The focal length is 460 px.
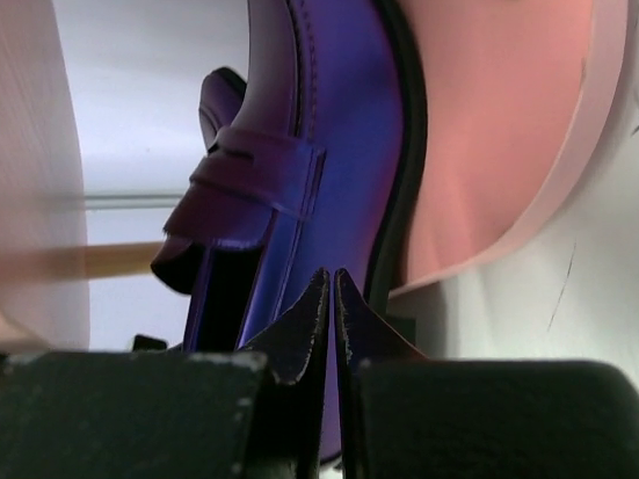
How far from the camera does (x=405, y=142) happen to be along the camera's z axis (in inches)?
7.69

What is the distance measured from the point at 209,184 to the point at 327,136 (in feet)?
0.19

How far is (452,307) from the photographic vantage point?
0.23 metres

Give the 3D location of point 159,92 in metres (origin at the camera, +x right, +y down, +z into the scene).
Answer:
(-0.188, -0.173, 0.535)

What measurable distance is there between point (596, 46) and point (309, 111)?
0.11m

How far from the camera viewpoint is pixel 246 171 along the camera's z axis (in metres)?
0.19

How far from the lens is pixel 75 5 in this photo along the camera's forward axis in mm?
385

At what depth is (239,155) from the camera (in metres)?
0.20

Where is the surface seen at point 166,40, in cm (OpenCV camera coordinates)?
(-14.9, -19.5, 44.2)

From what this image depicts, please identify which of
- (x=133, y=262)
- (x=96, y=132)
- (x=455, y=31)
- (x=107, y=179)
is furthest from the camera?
(x=107, y=179)

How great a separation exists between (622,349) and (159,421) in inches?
6.55

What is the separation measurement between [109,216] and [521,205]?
0.85m

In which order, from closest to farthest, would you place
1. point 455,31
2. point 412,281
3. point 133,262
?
point 455,31 < point 412,281 < point 133,262

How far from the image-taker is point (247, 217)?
192 millimetres

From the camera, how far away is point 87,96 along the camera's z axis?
0.53 metres

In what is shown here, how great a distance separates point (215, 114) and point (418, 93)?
0.21m

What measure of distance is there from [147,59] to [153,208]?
18.41 inches

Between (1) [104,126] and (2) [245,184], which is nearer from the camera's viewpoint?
(2) [245,184]

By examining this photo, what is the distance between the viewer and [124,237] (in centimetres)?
86.6

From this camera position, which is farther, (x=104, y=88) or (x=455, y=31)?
(x=104, y=88)

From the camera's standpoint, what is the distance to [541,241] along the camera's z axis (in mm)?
178

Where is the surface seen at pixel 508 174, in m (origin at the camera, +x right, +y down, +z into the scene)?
(0.067, -0.023, 0.157)

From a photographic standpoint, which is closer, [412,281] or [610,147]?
[610,147]
